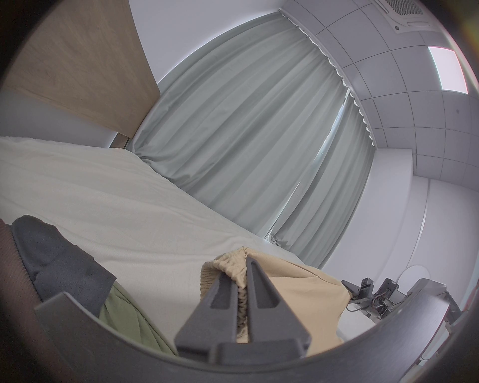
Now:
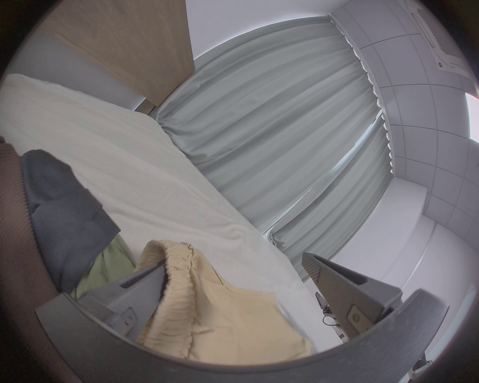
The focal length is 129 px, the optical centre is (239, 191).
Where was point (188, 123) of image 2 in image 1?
[165, 148]
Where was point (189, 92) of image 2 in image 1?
[159, 117]
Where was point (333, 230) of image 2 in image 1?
[332, 216]
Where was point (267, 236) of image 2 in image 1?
[268, 239]
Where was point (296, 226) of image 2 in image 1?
[294, 222]
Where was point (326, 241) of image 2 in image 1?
[328, 228]
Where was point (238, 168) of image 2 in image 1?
[224, 181]
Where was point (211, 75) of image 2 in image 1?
[177, 96]
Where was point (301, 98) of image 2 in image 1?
[269, 98]
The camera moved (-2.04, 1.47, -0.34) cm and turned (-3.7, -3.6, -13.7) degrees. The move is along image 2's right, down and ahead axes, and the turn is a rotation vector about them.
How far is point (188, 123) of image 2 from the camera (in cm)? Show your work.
Match in image 1: (165, 148)
Lens distortion: too large to triangulate
Depth by eye: about 83.5 cm
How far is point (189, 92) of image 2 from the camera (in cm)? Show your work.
Match in image 1: (159, 117)
Lens distortion: too large to triangulate
Depth by eye: about 75.5 cm
